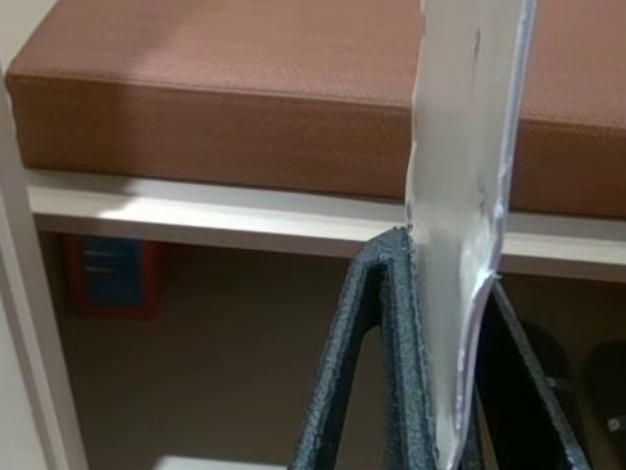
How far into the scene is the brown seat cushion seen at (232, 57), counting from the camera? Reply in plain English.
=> In this image, the depth of the brown seat cushion seen at (232, 57) is roughly 67.6 centimeters.
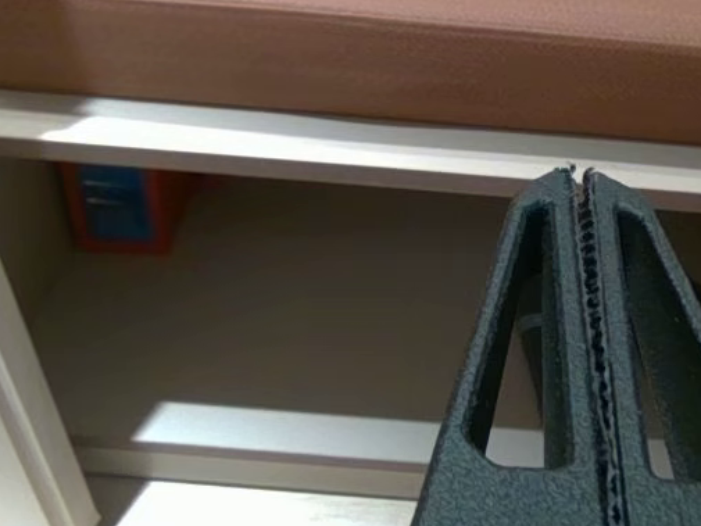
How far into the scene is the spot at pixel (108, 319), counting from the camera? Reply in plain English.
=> In this image, the depth of the spot at pixel (108, 319) is roughly 104.7 centimeters.
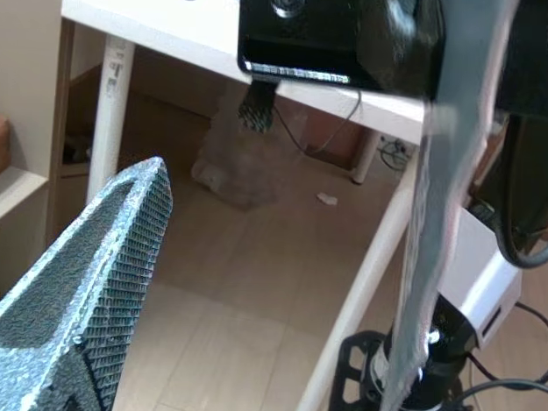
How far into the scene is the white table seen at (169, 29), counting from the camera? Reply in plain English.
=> In this image, the depth of the white table seen at (169, 29) is roughly 77.1 centimeters.
